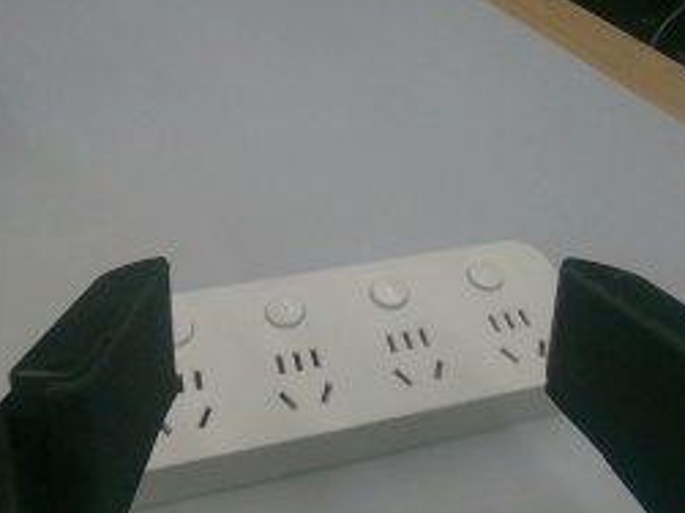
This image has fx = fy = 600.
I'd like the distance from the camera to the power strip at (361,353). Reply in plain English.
Relative to the camera, the power strip at (361,353) sits at a depth of 21.7 centimeters.
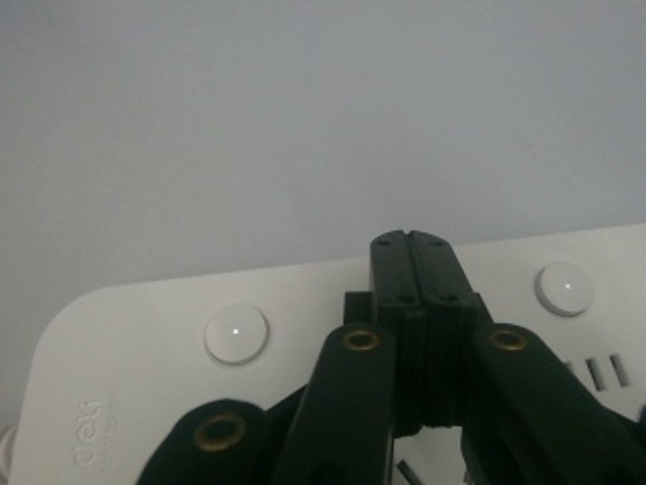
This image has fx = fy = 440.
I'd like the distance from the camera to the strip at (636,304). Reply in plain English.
Relative to the camera, the strip at (636,304) sits at a depth of 10.8 centimeters.
